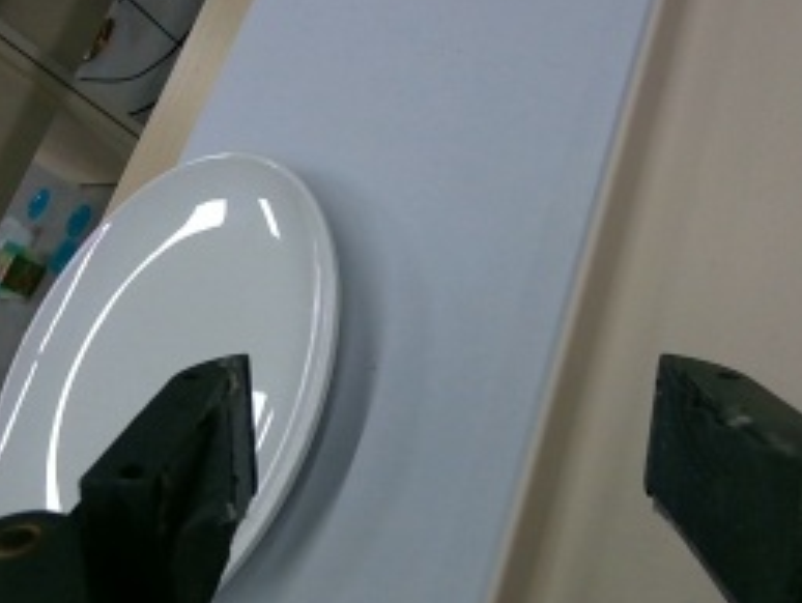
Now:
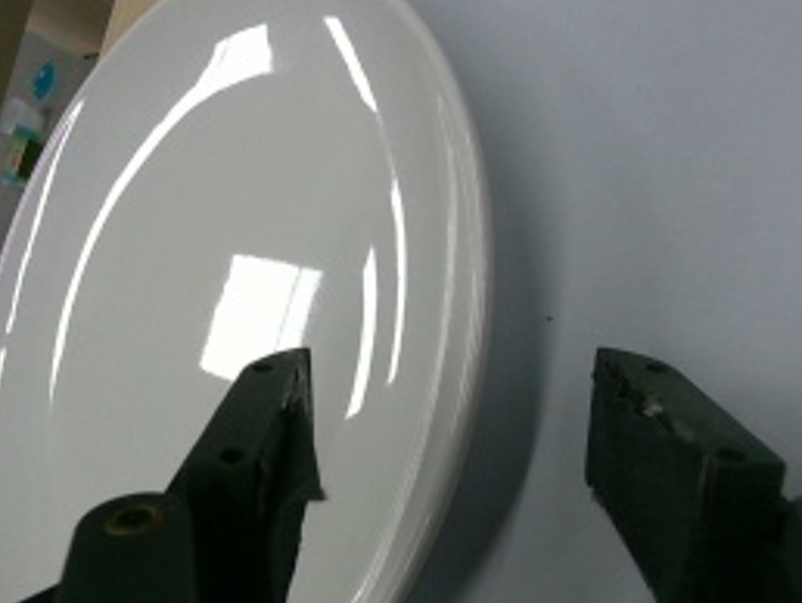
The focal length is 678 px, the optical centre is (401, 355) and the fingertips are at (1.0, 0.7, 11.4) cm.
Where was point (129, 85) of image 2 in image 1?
[132, 230]
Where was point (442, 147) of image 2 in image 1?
[314, 267]
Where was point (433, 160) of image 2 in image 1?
[308, 275]
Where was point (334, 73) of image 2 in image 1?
[260, 230]
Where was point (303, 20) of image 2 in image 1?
[247, 198]
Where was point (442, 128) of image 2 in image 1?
[314, 256]
